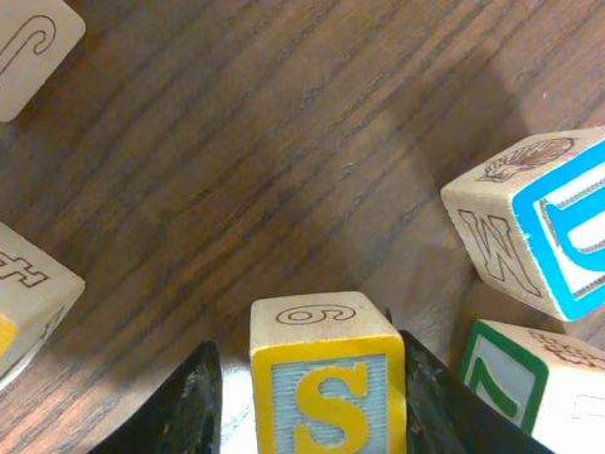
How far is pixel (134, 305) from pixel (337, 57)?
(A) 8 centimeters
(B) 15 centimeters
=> A
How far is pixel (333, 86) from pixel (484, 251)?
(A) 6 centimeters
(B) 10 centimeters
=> A
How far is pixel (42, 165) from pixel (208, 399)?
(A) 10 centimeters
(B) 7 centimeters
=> B
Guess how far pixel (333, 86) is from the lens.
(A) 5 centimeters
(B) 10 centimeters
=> B
